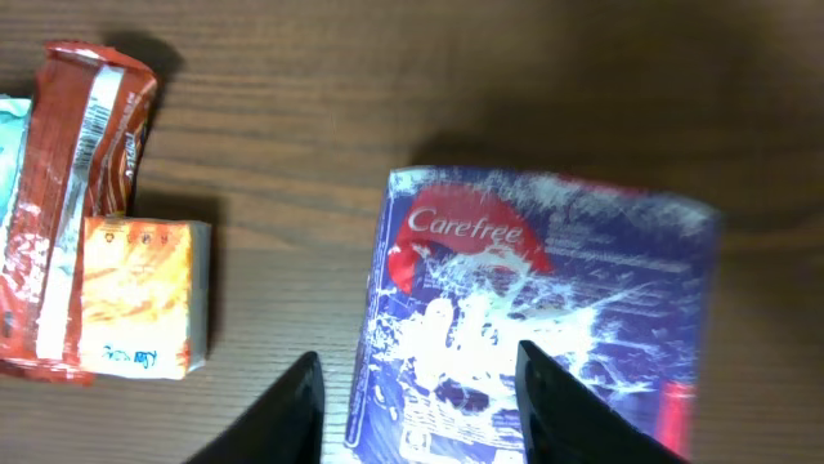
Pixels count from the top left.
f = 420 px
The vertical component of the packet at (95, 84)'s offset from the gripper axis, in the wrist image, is five centimetres up.
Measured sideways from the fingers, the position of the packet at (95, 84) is fifteen centimetres to the left.
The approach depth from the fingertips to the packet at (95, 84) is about thirteen centimetres.
